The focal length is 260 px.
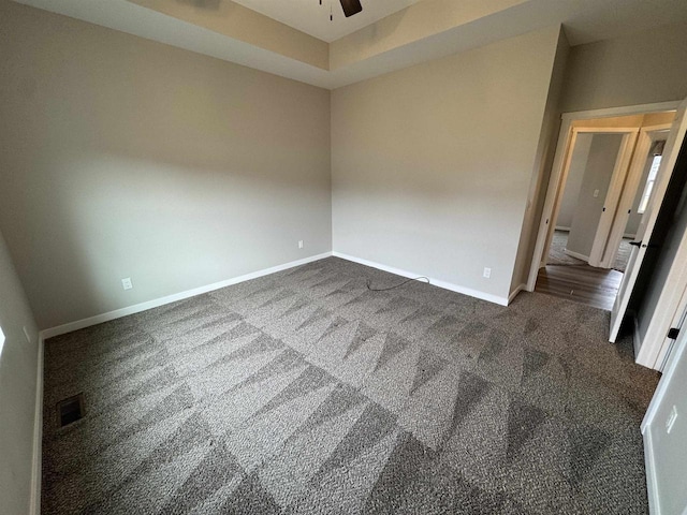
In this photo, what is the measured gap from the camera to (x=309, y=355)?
2125 mm

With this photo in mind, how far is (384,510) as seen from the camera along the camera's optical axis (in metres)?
1.15

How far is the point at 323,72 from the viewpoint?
3.24 m

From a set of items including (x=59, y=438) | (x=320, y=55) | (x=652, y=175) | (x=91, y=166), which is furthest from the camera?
(x=652, y=175)

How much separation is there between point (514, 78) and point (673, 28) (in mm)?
1126

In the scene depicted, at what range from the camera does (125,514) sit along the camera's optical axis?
3.76ft

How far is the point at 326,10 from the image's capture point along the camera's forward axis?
2.47 meters

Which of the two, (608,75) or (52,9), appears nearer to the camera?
(52,9)

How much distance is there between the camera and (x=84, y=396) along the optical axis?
1747 millimetres

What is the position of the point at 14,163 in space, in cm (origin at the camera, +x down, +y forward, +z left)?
(-72, 202, 251)

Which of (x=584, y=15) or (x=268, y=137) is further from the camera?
(x=268, y=137)

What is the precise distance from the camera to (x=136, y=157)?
99.9 inches

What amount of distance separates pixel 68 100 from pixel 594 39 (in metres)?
4.60

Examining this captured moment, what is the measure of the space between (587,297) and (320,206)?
3.73m

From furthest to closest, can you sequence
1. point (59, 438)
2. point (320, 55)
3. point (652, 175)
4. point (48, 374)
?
point (652, 175)
point (320, 55)
point (48, 374)
point (59, 438)

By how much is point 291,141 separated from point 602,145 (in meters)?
5.06

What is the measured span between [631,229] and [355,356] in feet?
27.7

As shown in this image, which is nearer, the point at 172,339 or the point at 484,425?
the point at 484,425

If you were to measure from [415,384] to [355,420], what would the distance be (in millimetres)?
515

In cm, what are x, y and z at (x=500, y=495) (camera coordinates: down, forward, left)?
(108, 121, -72)

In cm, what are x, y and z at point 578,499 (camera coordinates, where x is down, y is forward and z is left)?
(109, 119, -105)

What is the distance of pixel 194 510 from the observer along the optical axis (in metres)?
1.16

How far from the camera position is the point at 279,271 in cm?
392
